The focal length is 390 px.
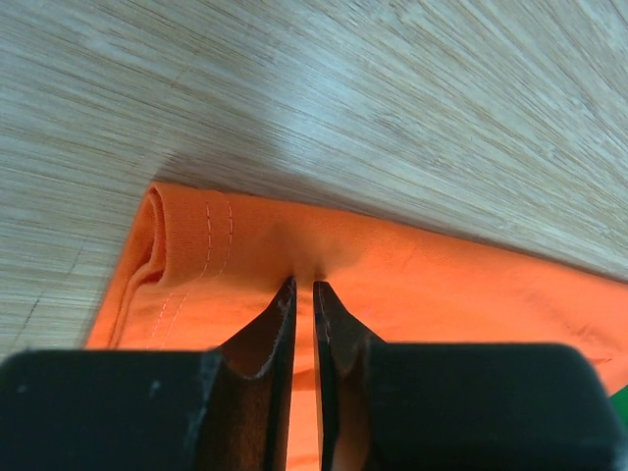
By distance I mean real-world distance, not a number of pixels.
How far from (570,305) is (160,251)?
10.19 inches

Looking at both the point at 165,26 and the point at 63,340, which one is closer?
the point at 165,26

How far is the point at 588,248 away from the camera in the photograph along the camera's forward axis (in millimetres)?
209

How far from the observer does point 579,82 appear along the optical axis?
0.123m

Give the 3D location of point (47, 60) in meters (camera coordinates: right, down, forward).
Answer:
(-0.054, -0.036, 0.077)

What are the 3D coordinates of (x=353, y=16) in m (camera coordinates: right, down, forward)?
(0.009, -0.051, 0.088)

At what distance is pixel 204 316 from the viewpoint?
14.7 cm

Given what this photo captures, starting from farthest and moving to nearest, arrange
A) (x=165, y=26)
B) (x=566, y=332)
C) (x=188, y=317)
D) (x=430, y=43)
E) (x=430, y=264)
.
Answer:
(x=566, y=332) > (x=430, y=264) > (x=188, y=317) > (x=430, y=43) > (x=165, y=26)

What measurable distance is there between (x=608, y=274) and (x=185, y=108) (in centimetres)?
27.2

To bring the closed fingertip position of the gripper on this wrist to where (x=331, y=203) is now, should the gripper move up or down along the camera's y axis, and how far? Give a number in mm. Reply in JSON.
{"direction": "up", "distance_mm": 29}

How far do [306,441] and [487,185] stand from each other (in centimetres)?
24.1

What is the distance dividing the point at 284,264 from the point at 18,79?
0.087 metres

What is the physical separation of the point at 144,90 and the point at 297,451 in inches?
11.71

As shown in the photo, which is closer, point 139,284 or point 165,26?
point 165,26

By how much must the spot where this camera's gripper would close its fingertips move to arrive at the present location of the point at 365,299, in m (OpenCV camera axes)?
(0.026, 0.009, 0.021)

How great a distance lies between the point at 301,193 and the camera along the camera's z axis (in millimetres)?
121

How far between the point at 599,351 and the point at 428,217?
309 millimetres

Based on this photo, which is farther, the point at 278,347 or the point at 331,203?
the point at 331,203

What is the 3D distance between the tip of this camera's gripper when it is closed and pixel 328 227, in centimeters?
2.9

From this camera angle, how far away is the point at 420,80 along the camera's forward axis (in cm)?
10.6

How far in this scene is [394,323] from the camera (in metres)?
0.194

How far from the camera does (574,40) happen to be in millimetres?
111

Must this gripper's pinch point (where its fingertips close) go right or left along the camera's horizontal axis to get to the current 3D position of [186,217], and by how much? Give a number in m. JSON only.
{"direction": "left", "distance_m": 0.033}

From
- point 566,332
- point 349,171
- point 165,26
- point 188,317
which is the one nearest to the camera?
point 165,26

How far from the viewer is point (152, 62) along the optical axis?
0.083 meters

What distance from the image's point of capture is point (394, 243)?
0.486ft

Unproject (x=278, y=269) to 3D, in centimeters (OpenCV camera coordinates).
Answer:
(-1.3, 1.1, 13.6)
